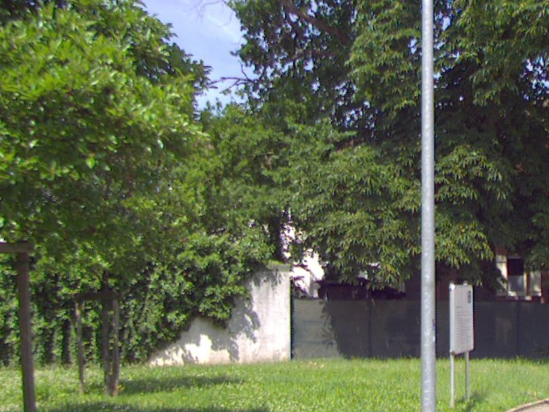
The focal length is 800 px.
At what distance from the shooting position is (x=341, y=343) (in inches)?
752

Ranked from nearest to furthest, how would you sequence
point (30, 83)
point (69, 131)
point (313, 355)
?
point (30, 83)
point (69, 131)
point (313, 355)

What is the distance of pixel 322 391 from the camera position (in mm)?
11483

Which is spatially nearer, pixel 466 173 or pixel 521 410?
pixel 521 410

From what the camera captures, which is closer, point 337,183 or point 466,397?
point 466,397

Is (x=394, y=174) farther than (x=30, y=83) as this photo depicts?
Yes

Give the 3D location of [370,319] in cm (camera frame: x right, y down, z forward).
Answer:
(236, 263, 1919)

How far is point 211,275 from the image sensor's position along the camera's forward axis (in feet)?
60.8

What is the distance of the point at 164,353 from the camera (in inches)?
732

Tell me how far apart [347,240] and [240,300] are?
324cm

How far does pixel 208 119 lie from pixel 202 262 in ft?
38.1

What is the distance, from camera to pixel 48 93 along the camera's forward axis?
15.9 ft

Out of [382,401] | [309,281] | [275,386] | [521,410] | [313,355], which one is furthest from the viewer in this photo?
[309,281]

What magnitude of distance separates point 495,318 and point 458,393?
844 cm

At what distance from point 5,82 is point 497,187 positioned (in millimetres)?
13704

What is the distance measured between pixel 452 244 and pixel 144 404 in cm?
925

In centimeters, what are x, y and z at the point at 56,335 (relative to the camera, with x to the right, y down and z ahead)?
(-470, 276, 1806)

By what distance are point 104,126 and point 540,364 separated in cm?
1336

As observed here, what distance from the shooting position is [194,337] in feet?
61.4

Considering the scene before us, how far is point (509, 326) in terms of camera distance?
1957cm

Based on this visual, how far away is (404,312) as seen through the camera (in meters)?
19.3

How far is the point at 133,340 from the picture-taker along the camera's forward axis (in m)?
18.3

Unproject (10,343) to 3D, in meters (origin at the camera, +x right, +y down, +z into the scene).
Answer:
(-5.66, 2.92, 18.00)
